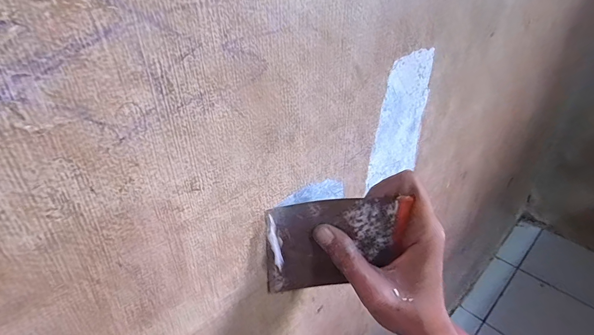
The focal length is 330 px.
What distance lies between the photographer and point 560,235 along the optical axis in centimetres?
140.5

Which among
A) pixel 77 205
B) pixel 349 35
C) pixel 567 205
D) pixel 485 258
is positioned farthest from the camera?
pixel 567 205

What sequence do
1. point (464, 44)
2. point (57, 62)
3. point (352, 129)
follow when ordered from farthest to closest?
1. point (464, 44)
2. point (352, 129)
3. point (57, 62)

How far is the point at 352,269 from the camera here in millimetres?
226

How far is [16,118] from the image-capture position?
0.109 m

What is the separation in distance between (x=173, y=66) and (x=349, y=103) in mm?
135

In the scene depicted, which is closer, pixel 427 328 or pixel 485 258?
pixel 427 328

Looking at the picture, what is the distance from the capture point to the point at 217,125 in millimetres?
166

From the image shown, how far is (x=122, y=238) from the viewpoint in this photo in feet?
0.504

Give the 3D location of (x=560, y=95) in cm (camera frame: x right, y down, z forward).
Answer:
(88.9, -24.1, 112.9)

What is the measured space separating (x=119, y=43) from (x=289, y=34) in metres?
0.085

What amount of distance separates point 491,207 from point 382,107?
4.025 feet

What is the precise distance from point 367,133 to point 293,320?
185mm

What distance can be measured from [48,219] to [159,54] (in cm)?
7.7

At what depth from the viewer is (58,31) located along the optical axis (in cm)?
10.9

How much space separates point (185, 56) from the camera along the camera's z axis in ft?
0.464

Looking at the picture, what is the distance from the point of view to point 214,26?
0.145 meters

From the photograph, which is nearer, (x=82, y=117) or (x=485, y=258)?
(x=82, y=117)

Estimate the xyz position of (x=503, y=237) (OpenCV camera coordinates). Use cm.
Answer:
(79.5, 26.8, 128.6)

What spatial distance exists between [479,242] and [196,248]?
4.192ft

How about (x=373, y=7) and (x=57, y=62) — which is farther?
(x=373, y=7)

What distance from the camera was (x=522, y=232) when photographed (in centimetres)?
136.2

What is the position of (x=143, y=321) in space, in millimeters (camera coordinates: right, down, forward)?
(-83, 84, 181)
